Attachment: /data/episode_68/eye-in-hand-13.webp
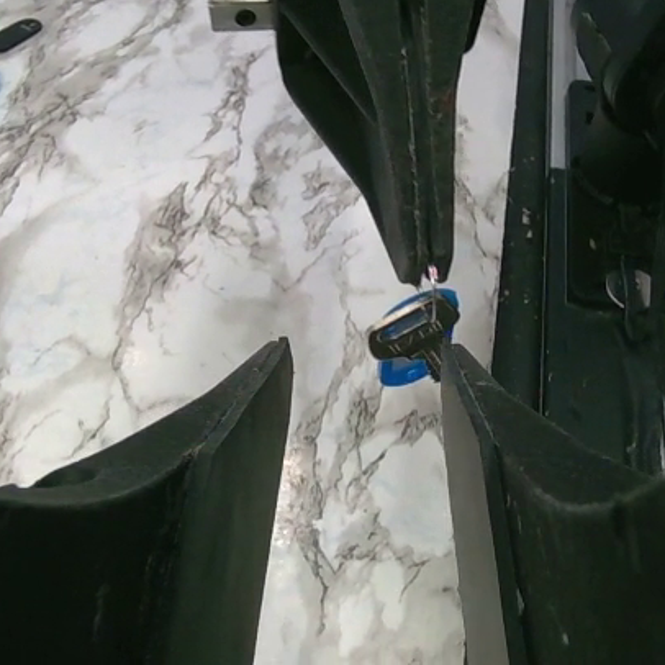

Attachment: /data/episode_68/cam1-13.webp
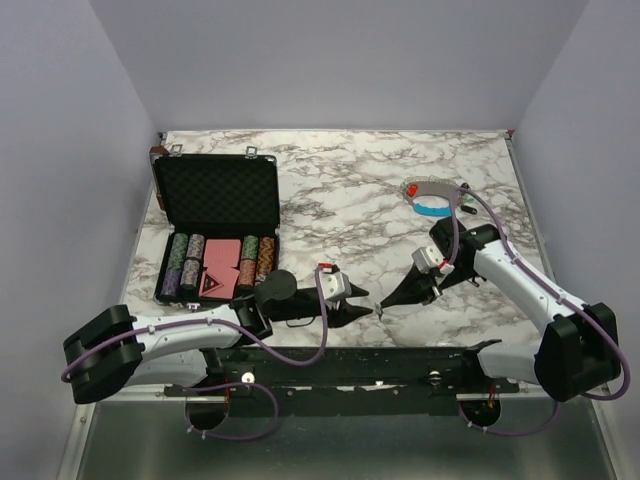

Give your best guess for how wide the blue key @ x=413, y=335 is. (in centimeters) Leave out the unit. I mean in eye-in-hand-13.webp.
2.0

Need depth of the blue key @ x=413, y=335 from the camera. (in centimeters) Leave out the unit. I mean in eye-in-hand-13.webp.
15.2

